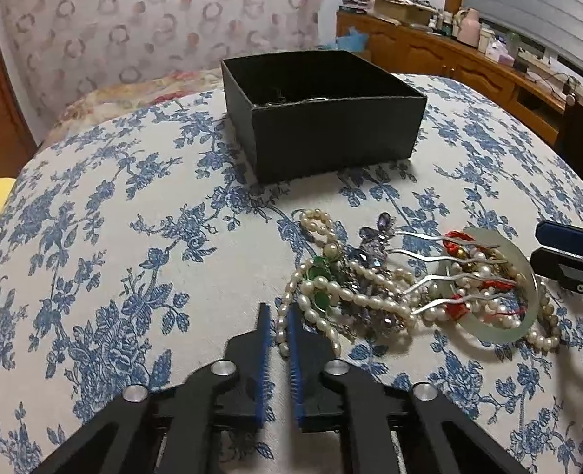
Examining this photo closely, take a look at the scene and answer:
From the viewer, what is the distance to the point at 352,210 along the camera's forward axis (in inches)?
6.99

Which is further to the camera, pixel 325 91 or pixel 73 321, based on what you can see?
pixel 325 91

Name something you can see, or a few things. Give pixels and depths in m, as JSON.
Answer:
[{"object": "silver hair comb", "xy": [439, 258], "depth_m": 0.139}]

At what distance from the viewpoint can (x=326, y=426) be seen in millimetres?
66

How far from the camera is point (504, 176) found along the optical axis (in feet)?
0.710

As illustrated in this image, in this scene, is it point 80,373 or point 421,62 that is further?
point 421,62

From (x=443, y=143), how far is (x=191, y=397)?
0.933 feet

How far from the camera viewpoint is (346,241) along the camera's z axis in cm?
16.1

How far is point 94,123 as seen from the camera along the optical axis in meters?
0.835

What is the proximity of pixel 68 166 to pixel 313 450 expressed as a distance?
0.307 metres

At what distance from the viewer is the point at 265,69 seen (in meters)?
0.237

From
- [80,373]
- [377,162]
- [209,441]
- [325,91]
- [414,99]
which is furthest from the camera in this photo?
[325,91]

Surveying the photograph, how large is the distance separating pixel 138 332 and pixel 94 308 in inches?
1.35

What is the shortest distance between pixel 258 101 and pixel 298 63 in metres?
0.055

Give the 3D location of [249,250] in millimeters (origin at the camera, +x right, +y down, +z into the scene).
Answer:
(-23, 7, 156)

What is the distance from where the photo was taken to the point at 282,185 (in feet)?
0.626

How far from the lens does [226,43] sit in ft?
5.435

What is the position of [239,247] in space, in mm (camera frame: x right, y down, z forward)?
(-29, 6, 157)
